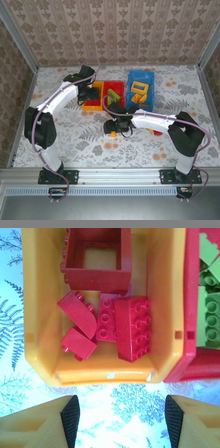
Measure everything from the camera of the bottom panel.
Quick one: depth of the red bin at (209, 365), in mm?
179 mm.

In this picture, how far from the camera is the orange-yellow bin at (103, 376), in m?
0.177 m.

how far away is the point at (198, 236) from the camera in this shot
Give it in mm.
131 mm.

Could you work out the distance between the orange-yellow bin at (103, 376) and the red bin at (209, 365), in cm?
10.9 cm.

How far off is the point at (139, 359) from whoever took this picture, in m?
0.186 m.

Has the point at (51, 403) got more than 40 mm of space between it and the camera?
Yes.

